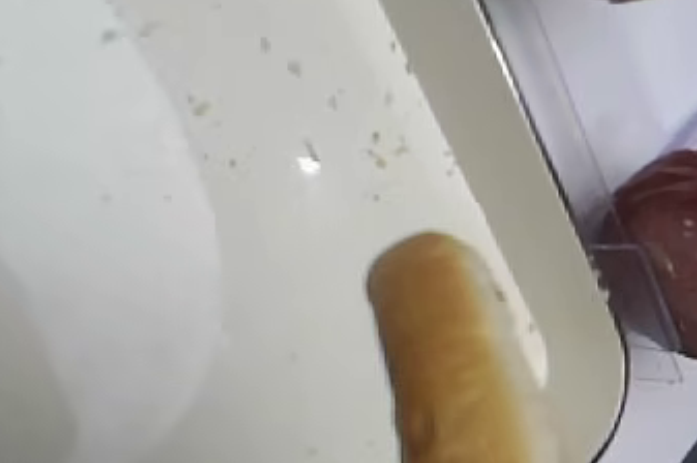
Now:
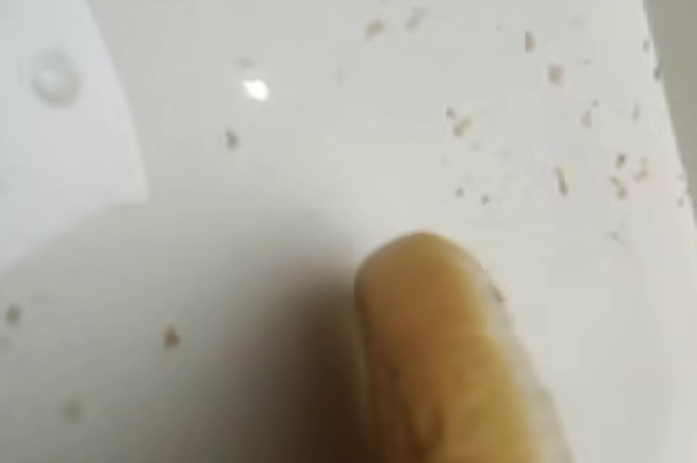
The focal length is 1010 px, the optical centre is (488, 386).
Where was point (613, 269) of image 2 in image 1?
[379, 224]
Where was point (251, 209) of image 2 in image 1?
[7, 163]
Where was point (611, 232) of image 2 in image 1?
[373, 194]
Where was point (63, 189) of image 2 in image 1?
out of view
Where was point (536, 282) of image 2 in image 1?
[294, 230]
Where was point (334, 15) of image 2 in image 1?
[70, 27]
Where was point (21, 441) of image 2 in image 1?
out of view
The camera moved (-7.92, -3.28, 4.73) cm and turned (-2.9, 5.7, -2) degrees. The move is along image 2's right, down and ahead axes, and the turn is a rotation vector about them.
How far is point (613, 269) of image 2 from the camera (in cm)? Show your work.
Match in image 1: (379, 224)
Lens distortion: small
Corrected for the turn = (379, 224) rotated by (2.9, -5.7, 2) degrees = (281, 162)
Shift in x = 281 - 613 = -332 px
Pixels from centre = 281 - 488 = -207 px
Depth = (focal length * move right - pixels from centre * move ahead) / shift = (1010 * (-7.92) - (-207) * 4.73) / (-332) = (-7999.2 - (-979.11)) / (-332) = -7020.09 / (-332) = 21.1 cm
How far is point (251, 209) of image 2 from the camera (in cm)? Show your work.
Match in image 1: (7, 163)
Lens distortion: small
Corrected for the turn = (7, 163) rotated by (2.9, -5.7, 2) degrees = (-121, 75)
Shift in x = -121 - 251 = -372 px
Pixels from centre = -121 - 488 = -609 px
Depth = (focal length * move right - pixels from centre * move ahead) / shift = (1010 * (-7.92) - (-609) * 4.73) / (-372) = (-7999.2 - (-2880.57)) / (-372) = -5118.63 / (-372) = 13.8 cm
